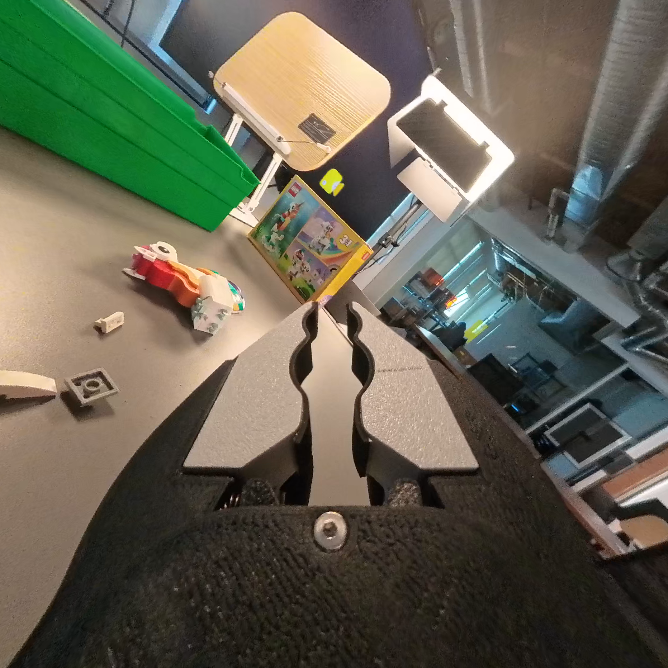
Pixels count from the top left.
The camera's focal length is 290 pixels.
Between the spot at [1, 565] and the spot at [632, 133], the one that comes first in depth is the spot at [1, 565].
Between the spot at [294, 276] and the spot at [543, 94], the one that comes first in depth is the spot at [294, 276].
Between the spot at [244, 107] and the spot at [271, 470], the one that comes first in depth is the spot at [271, 470].
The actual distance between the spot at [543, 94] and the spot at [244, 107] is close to 148 inches.
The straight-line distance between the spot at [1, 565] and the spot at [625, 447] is 265 inches.
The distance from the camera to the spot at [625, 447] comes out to 181 inches.
